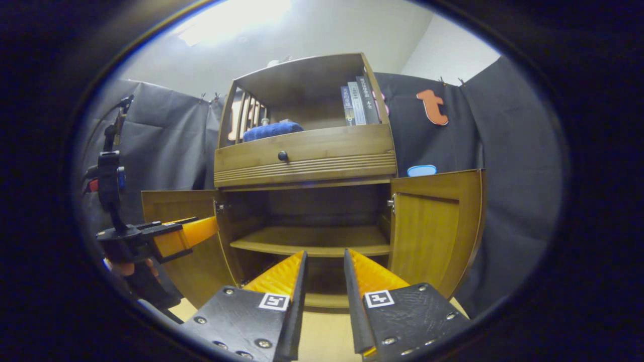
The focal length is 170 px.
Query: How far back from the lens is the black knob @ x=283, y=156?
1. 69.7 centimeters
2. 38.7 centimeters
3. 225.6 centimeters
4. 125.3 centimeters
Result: 2.
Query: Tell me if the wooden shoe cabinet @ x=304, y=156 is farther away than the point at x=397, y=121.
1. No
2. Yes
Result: 1.
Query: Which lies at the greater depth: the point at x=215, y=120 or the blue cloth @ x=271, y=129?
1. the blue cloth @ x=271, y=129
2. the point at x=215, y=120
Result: 2.
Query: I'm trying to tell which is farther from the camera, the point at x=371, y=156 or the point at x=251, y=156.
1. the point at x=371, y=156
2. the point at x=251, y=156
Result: 2.
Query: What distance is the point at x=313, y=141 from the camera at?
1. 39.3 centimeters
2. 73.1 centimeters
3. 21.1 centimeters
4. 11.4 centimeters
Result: 1.
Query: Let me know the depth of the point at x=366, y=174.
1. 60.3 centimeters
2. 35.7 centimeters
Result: 2.
